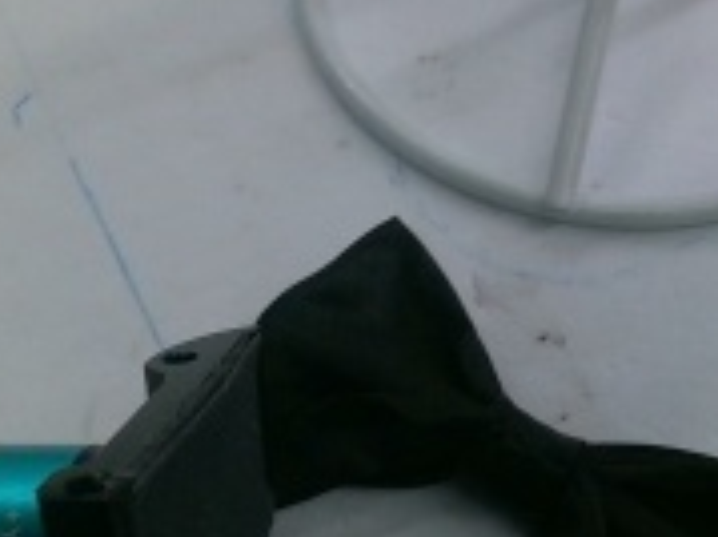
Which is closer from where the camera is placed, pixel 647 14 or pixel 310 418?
pixel 310 418

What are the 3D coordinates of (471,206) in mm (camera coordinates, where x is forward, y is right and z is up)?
(165, 21, 12)

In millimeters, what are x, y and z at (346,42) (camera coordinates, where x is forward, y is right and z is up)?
(187, -2, 47)

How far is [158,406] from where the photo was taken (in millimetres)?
85

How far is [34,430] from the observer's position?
0.155 meters

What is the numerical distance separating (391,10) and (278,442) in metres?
0.098

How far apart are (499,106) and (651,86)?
31 millimetres

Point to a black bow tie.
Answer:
(579, 510)

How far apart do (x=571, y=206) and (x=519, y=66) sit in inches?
1.44

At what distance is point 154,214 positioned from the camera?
0.173 meters

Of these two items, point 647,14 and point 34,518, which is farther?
point 647,14

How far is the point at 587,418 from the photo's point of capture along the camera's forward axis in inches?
5.65

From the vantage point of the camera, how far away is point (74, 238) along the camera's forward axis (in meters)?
0.172

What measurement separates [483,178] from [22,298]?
0.287ft

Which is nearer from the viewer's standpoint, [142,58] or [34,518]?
[34,518]

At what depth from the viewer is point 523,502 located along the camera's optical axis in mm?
130

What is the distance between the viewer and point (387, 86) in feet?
0.591

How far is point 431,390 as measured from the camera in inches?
5.29
